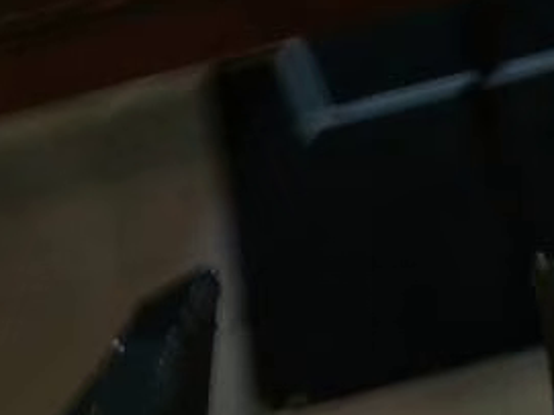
From the lens, the surface at (195, 303) is about 9.1 centimetres away.
Seen from the camera, the surface at (154, 321) lies at a depth of 9.1 centimetres.
The camera sees the surface at (199, 31) at a depth of 52.3 centimetres.
The camera sees the surface at (66, 45) at a depth of 51.3 centimetres.
The surface at (299, 17) lies at roughly 52.9 centimetres from the camera.
